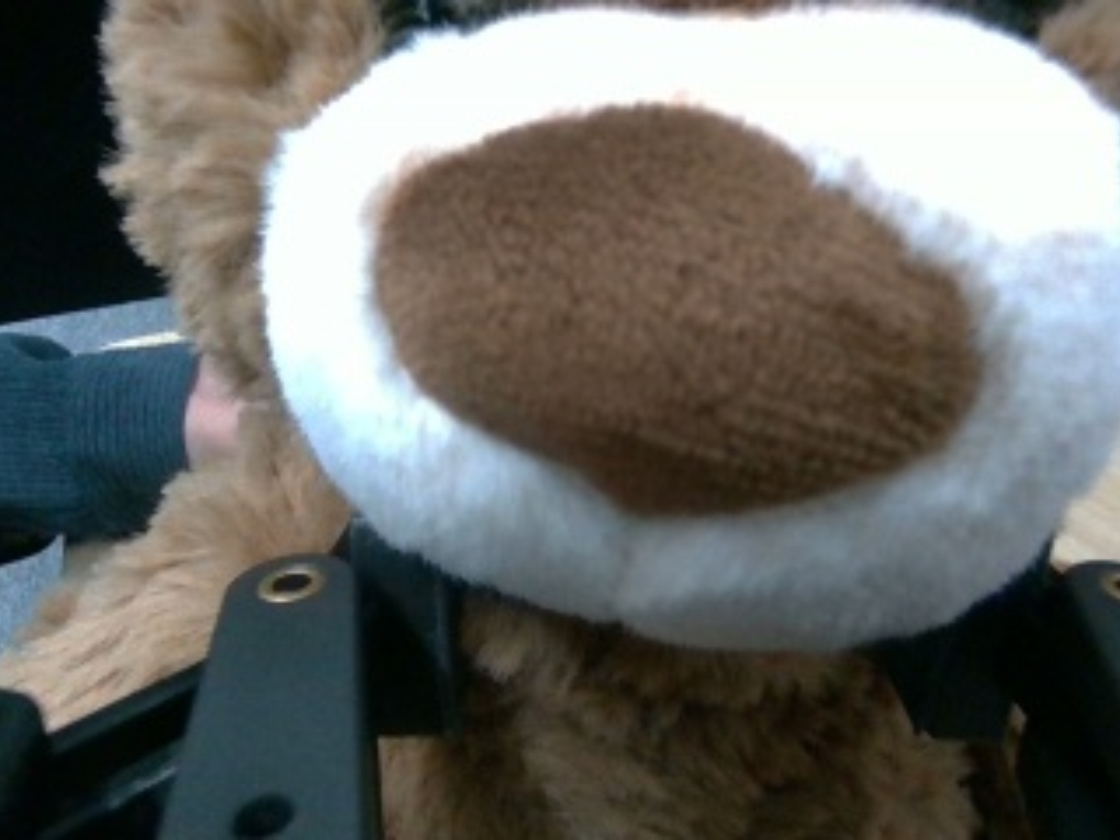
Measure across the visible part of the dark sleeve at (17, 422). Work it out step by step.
Physical span ≈ 7.5 cm
Edges: (10, 525), (23, 337)
Span in pixels = sqrt((23 - 10)^2 + (525 - 337)^2) = 188 px
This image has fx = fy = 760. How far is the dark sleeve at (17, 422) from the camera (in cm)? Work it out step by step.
Depth = focal length * physical span / span in pixels = 760 * 7.5 / 188 = 30.3 cm
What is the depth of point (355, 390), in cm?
6.1
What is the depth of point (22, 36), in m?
1.004
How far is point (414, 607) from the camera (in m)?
0.076
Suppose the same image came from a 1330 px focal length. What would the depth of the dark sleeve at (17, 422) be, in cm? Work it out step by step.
Depth = focal length * physical span / span in pixels = 1330 * 7.5 / 188 = 53.1 cm
